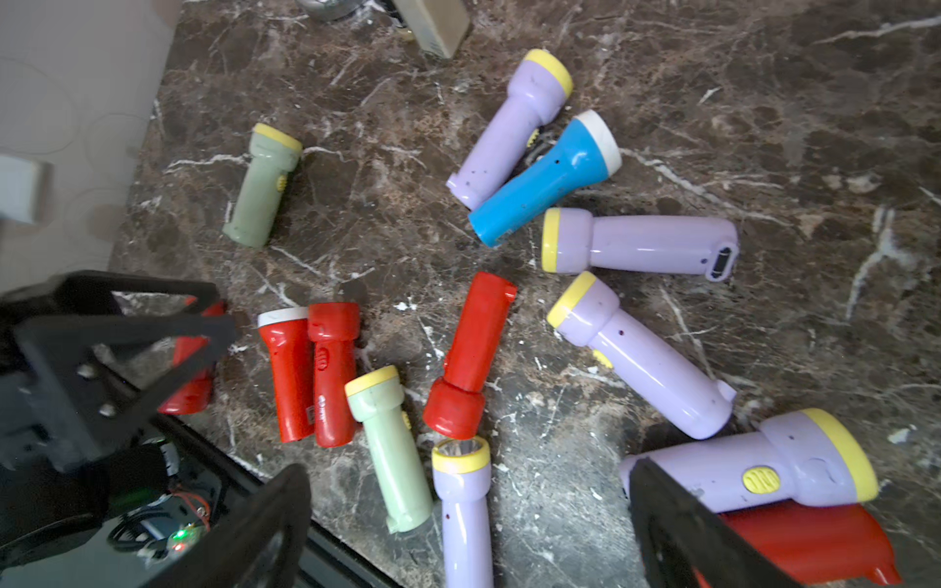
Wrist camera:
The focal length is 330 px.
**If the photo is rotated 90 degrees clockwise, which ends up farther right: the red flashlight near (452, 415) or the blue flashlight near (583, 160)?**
the blue flashlight

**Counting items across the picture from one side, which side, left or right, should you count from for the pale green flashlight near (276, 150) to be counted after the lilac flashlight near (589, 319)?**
right

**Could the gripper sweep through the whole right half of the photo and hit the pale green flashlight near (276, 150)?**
no

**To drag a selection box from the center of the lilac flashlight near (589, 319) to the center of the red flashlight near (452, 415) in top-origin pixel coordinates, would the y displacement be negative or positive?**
positive

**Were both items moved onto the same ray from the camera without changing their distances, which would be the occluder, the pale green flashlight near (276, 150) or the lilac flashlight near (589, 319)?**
the lilac flashlight

